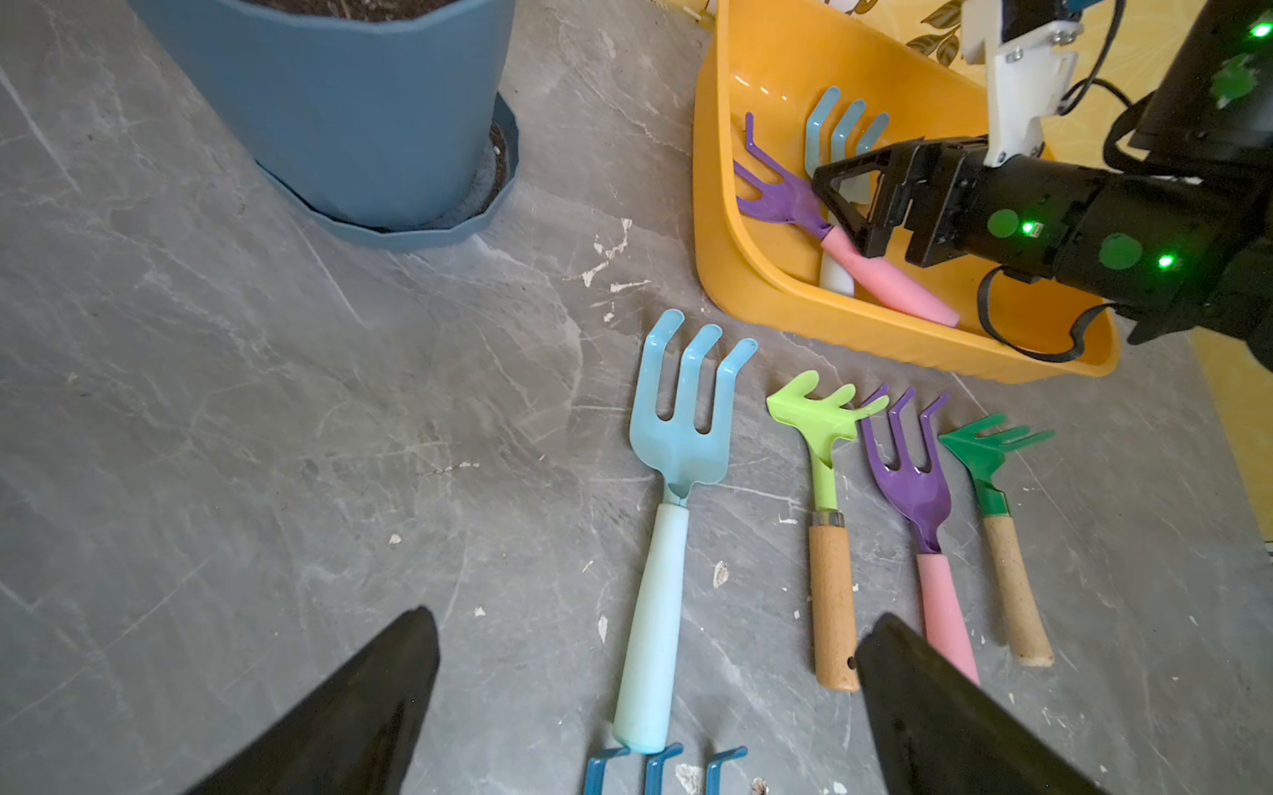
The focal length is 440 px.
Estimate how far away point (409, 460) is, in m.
0.215
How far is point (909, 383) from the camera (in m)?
0.353
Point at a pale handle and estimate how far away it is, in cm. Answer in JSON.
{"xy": [1028, 638], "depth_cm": 28.8}
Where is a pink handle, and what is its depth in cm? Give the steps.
Position in the image: (890, 285)
Opposite edges: (824, 237), (943, 325)
Apparent size = sqrt((943 - 824)^2 + (325 - 237)^2) = 148 px
Physical size: about 9.5 cm
Depth = focal length * physical size / apparent size = 440 * 9.5 / 148 = 28.2 cm
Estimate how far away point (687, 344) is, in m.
0.291
